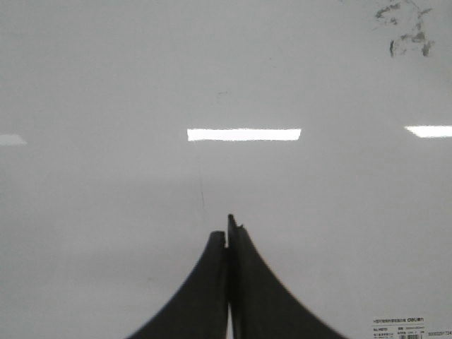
How far is the bare whiteboard at (x=106, y=84) from where the fingertips are?
Answer: ~25.0 cm.
Is the small printed label at (x=398, y=329) right of the gripper or left of it?
Answer: Right.
